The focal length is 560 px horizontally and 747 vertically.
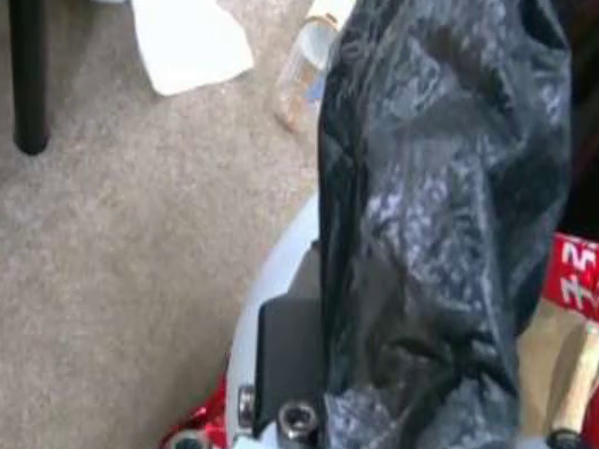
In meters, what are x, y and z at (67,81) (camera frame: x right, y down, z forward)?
(-0.218, -0.100, 0.522)

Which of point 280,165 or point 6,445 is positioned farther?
point 280,165

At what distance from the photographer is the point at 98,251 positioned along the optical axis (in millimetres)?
477

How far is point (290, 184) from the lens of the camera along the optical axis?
585 millimetres

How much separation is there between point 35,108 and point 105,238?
97 mm

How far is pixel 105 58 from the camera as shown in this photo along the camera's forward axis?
21.55 inches

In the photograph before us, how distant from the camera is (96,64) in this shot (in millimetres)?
542

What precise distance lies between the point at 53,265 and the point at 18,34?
140 millimetres

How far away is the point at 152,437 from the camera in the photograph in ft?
1.452

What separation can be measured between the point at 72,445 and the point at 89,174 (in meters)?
0.183

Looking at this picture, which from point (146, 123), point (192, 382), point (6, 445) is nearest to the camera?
point (6, 445)

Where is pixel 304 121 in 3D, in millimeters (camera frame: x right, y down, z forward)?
(4, -82, 602)

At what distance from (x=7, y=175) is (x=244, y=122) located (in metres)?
0.231

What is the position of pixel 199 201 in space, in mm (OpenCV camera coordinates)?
(-97, -16, 537)

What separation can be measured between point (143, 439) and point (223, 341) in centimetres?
9.7

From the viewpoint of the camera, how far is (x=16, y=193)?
46.4 cm

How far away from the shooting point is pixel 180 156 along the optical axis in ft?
1.790

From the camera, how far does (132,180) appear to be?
515 mm

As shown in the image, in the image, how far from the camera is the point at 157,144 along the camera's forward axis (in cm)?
53.9

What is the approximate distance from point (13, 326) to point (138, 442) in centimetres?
11.9

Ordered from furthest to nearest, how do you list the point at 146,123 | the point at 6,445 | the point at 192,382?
the point at 146,123, the point at 192,382, the point at 6,445

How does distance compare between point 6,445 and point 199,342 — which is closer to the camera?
point 6,445
